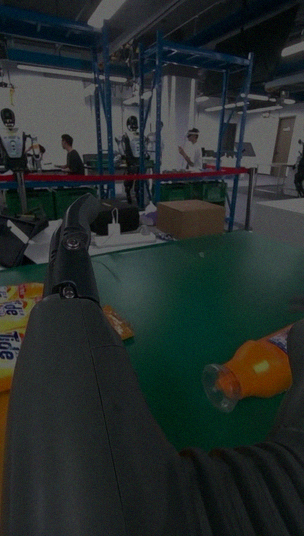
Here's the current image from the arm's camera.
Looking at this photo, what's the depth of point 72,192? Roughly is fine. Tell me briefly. Estimated at 233 cm.
